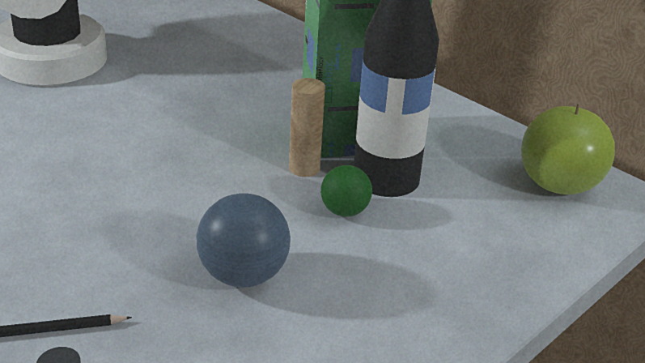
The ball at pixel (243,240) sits 633 millimeters from the camera.
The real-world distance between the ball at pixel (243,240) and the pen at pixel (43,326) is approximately 149 millimeters.
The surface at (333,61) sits 773 millimeters from the camera.
